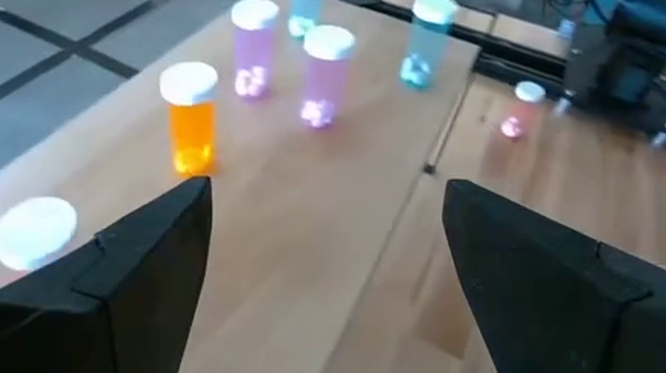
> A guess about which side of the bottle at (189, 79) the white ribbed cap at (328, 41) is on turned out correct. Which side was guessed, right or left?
right
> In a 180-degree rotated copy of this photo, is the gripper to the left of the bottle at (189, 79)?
yes
